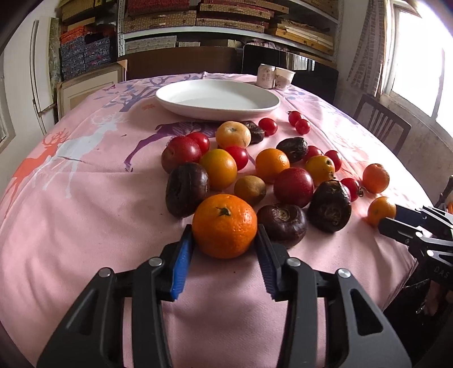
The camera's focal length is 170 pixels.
To grasp the large orange at [224, 222], what opening width is needed?

I'd put it at 0.041 metres.

Which of these is closer to the viewer: the white plate at [217, 100] or the large orange at [224, 222]?

That's the large orange.

What distance separates the dark wrinkled fruit at [187, 184] from the camera?

The depth is 0.130 metres.

